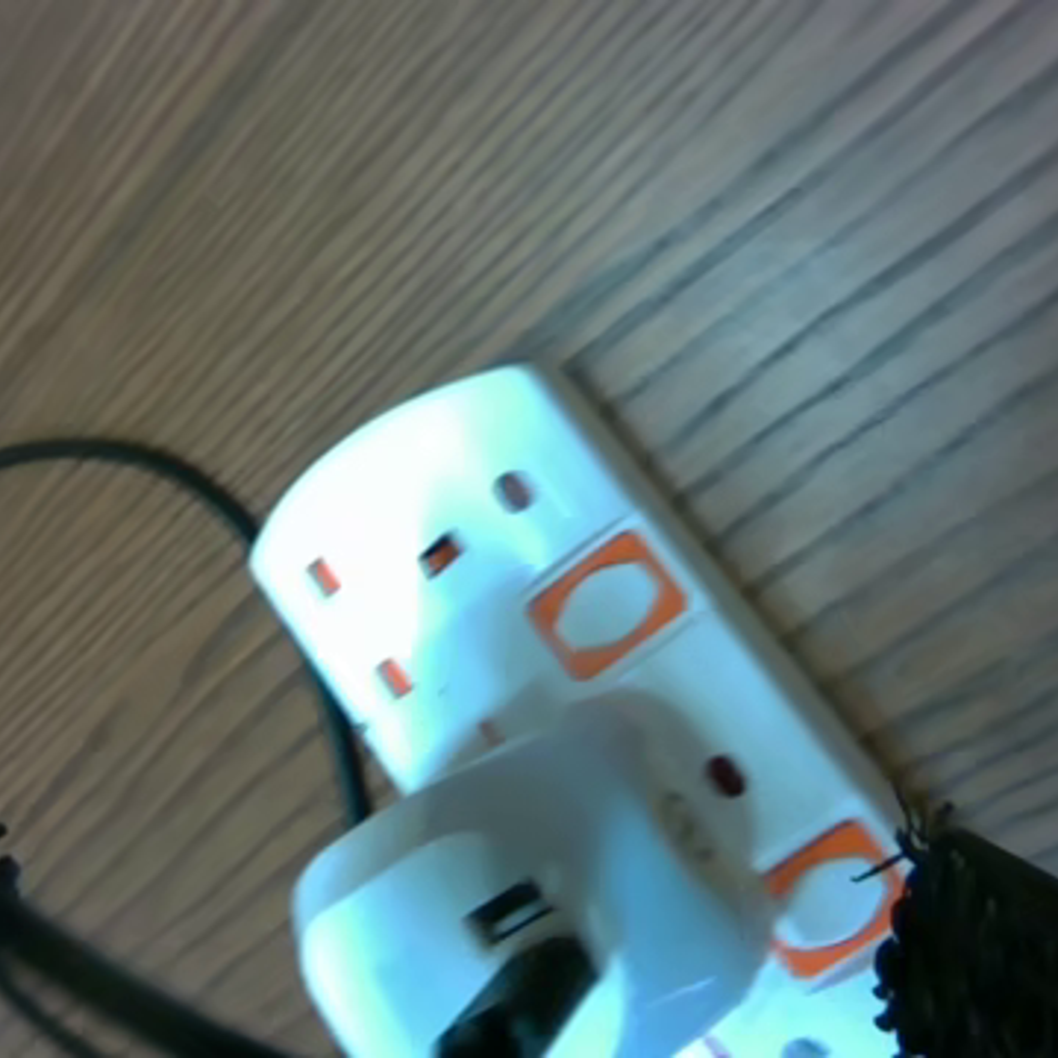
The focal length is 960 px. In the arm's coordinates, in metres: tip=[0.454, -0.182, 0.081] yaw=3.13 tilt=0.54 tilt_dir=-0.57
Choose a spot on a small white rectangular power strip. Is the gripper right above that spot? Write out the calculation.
Small white rectangular power strip: pixel (495, 586)
Spot straight below the gripper: (570, 754)
Gap right in the image ~ -0.023 m
Gap up in the image ~ 0.015 m
Image right, in the arm's axes = (cos(yaw), sin(yaw)) = (cos(3.13), sin(3.13)) = (-1.000, 0.012)
Image up, in the arm's axes = (-sin(yaw), cos(yaw)) = (-0.012, -1.000)
Move = gap right * image right + gap up * image up = -0.023 * (-1.000, 0.012) + 0.015 * (-0.012, -1.000) = (0.023, -0.015) m
Goal = tip + move = (0.454, -0.182) + (0.023, -0.015) = (0.477, -0.197) m
Length of the move = sqrt(0.023**2 + (-0.015)**2) = 0.027 m
Lined up (within 0.02 m)? 0.027 >= 0.02, so no
